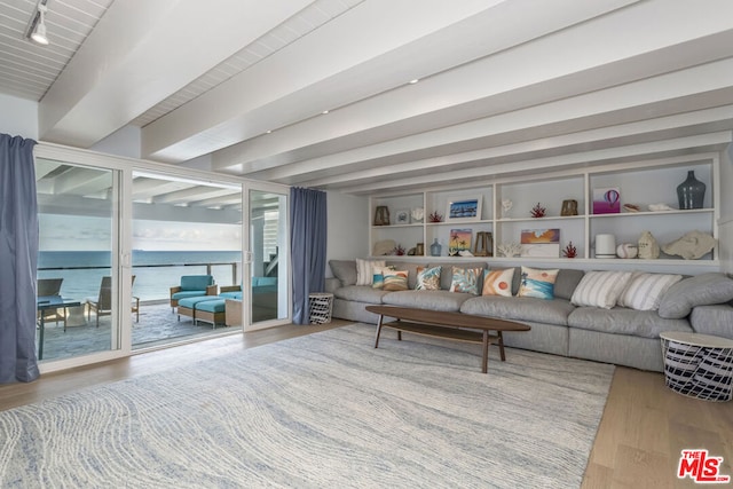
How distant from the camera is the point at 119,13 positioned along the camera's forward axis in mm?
1747

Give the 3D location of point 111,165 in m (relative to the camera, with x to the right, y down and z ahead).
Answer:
(-2.58, -0.80, 3.56)

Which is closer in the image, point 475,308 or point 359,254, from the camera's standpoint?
point 475,308

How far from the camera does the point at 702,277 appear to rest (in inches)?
119

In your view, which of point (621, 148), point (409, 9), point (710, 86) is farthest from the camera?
point (621, 148)

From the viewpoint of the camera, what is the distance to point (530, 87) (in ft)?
6.82

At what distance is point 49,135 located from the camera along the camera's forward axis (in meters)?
3.00

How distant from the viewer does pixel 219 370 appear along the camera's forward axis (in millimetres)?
3133

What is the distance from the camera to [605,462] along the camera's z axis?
180 cm

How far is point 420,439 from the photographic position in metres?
2.01

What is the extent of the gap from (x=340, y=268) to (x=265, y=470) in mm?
4091

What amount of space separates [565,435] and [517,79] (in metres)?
2.11

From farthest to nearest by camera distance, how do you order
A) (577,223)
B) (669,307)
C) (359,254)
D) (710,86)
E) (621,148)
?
(359,254) > (577,223) > (621,148) > (669,307) > (710,86)

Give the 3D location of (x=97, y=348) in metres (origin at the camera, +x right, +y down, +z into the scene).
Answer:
(-2.72, 1.06, 3.56)

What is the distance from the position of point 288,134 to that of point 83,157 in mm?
1978

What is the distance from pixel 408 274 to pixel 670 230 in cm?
322

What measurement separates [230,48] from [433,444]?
237 cm

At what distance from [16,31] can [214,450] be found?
263cm

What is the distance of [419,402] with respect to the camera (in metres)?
2.49

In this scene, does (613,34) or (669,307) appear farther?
(669,307)

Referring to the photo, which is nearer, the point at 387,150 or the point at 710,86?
the point at 710,86

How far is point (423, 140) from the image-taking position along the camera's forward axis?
11.1 feet

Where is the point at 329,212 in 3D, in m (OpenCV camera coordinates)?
(-0.62, -0.54, 5.86)
